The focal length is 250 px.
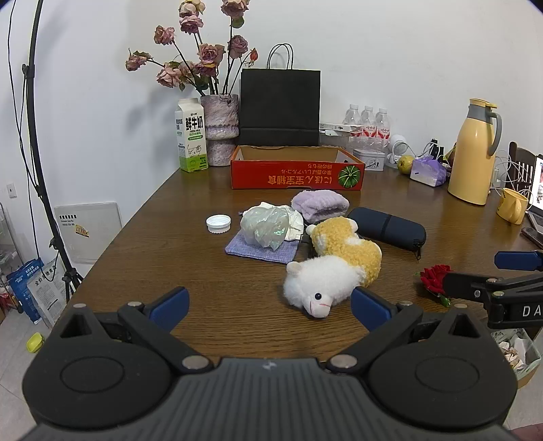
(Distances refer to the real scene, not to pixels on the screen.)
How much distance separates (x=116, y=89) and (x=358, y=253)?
1.024 meters

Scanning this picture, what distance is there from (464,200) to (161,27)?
102.8 cm

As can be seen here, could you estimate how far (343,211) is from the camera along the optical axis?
1.467 feet

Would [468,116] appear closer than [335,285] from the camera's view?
No

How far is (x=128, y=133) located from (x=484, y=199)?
1269mm

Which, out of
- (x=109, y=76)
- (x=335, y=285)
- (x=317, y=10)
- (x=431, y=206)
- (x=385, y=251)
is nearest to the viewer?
(x=335, y=285)

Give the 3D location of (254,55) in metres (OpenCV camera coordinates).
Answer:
(-0.043, -0.463, 0.573)

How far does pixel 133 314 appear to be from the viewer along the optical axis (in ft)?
0.271

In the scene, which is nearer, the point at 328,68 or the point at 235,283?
the point at 235,283

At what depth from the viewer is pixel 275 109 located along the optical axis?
2.445ft

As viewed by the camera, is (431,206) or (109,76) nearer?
(431,206)

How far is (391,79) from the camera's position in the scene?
78.8 cm

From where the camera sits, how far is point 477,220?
1.541ft

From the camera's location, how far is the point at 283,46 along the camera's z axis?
2.416 ft

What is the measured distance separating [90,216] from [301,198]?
105.6cm

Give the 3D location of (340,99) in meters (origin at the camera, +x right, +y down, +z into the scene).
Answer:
(0.263, -0.469, 0.832)

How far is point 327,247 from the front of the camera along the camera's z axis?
0.290 metres

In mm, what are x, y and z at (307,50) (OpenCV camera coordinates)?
(136, -630, 745)

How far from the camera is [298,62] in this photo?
0.766 metres

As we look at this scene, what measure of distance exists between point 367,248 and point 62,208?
133.2 centimetres

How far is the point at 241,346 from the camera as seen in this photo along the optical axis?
0.218 meters

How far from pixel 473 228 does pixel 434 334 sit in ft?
1.803

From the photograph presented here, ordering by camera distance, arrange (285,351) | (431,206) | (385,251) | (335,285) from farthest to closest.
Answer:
(431,206) → (385,251) → (335,285) → (285,351)
